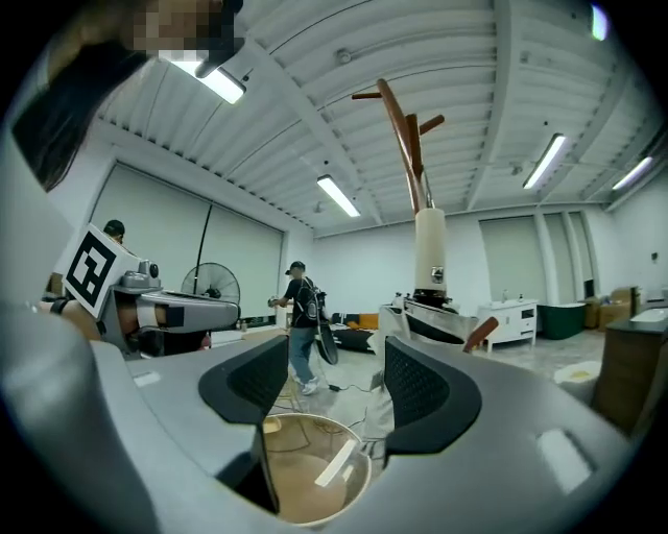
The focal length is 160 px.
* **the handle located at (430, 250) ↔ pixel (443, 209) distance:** 12 ft
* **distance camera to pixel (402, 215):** 11 ft
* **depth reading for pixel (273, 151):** 6 ft
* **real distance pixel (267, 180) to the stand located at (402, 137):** 9 ft
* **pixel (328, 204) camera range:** 10 ft
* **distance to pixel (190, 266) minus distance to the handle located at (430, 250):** 6 ft
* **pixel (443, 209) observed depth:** 9 ft
